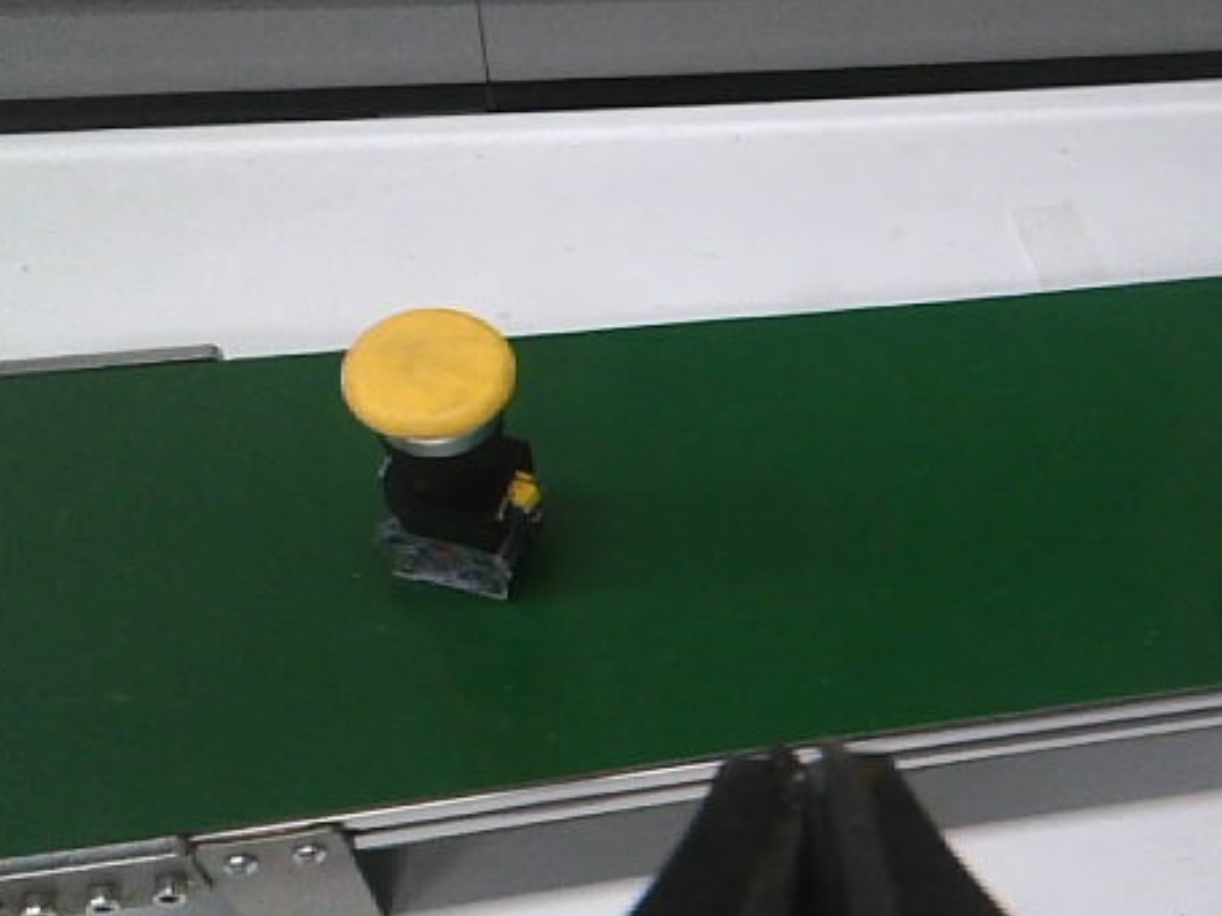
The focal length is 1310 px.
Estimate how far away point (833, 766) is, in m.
0.113
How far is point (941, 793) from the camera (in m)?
0.402
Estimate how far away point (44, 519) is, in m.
0.350
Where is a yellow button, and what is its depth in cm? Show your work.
Location: (428, 372)
Endpoints: (342, 374), (514, 374)
Span in the image = 514 − 342 = 172 px
Actual span ≈ 3.7 cm
Depth = focal length × actual span / span in the image = 1310 × 3.7 / 172 = 28.2 cm
